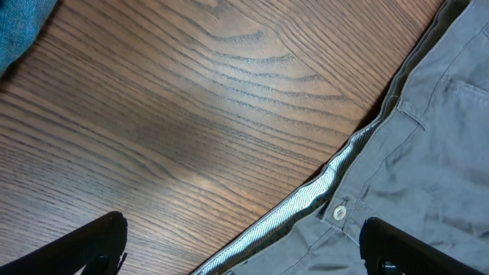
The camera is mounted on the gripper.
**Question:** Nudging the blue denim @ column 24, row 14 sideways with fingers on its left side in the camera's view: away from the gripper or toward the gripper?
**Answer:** Toward the gripper.

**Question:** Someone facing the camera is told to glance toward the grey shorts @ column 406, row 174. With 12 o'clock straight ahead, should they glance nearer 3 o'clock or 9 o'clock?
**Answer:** 9 o'clock.

